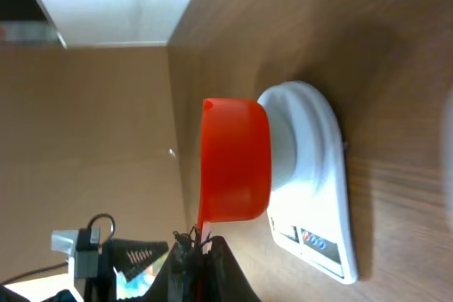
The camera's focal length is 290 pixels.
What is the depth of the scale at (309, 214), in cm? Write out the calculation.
True size: about 22.1 cm
Edges: (294, 82), (315, 267)
Size in the image = sqrt((315 - 294)^2 + (267 - 82)^2) = 186 px
Depth = focal length * true size / size in the image = 290 * 22.1 / 186 = 34.5 cm
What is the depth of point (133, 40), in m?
1.035
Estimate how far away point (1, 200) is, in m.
0.969
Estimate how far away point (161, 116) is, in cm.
112.6
